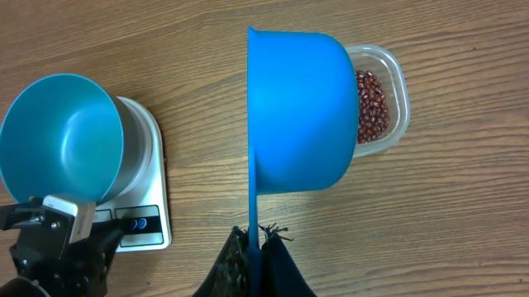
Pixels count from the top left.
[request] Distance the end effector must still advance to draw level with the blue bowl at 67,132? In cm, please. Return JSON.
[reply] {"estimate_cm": 27.1}
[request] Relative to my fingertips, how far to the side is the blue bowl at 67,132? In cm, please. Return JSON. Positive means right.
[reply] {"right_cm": -27.3}
